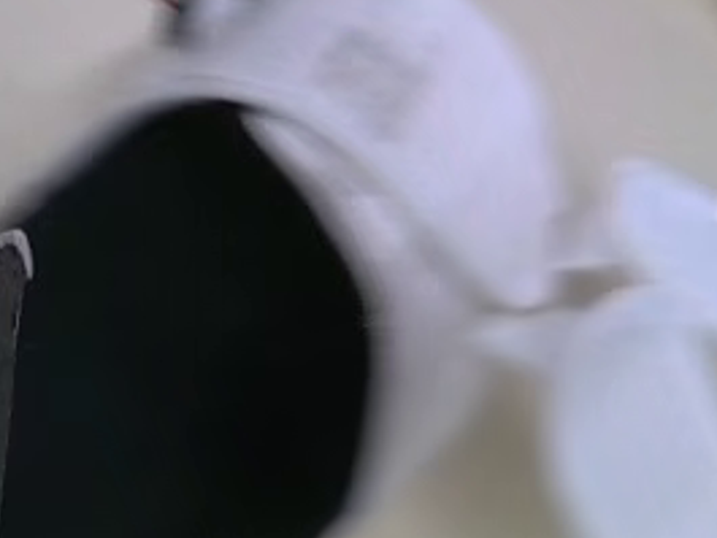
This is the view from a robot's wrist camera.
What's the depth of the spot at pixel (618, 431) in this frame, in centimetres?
18.7 cm
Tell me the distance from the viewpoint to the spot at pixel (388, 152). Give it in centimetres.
16.8 cm
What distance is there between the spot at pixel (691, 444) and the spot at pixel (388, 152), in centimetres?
7.2 cm
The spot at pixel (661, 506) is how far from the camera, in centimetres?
18.4 cm
